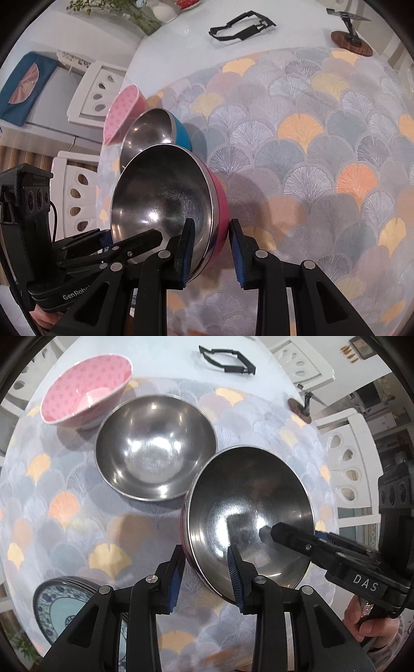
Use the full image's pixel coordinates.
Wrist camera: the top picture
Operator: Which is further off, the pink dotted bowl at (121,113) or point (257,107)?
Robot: The pink dotted bowl at (121,113), I'd say.
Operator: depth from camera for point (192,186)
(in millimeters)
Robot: Depth: 150 mm.
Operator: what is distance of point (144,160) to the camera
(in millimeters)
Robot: Looks like 146 mm.
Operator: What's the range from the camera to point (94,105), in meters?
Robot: Somewhere near 0.469 m.
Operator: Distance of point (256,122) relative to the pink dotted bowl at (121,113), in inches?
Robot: 11.8 in or so.
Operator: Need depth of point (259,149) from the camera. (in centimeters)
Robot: Roughly 17.8 cm from the viewpoint.
